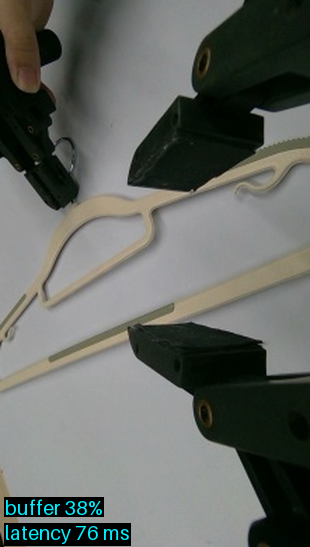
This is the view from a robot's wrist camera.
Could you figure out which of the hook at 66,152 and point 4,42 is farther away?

the hook at 66,152

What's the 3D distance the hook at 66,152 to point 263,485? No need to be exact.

305 millimeters

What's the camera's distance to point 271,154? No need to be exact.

174 millimeters

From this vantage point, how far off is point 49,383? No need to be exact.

296 millimeters

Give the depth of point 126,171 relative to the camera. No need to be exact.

246 millimeters

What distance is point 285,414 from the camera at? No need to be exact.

53 millimeters

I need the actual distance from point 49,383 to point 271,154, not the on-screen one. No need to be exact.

273 millimeters

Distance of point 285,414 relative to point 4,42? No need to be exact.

279 millimeters

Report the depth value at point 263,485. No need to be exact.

68 millimeters

